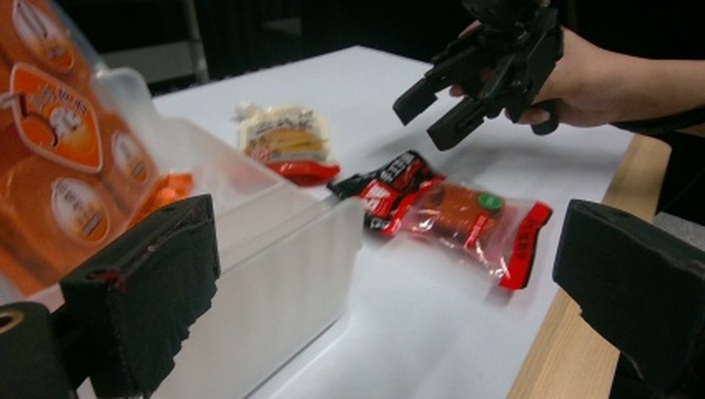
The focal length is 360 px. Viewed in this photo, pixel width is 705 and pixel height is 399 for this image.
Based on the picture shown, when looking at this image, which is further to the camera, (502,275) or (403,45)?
(403,45)

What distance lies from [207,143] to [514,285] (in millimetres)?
240

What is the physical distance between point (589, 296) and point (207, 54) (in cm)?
249.3

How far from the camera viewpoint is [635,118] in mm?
318

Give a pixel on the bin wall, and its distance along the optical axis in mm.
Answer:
(275,281), 133 mm

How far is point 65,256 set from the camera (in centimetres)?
16.9

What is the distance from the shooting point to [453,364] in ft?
0.613

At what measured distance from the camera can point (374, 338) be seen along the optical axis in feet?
0.647

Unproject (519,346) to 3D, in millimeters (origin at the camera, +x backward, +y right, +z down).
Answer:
(-197, 92, 80)

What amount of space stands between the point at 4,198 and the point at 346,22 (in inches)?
60.24

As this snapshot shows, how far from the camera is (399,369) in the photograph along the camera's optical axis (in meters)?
0.183

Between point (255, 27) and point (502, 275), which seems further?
point (255, 27)

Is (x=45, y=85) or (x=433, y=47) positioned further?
(x=433, y=47)

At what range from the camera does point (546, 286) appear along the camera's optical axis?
23.4cm

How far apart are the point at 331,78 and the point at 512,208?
1.248 ft

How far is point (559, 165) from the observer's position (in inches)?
14.45

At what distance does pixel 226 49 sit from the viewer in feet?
7.450

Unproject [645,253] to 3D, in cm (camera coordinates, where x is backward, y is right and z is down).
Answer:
(-6.6, 5.4, 1.0)
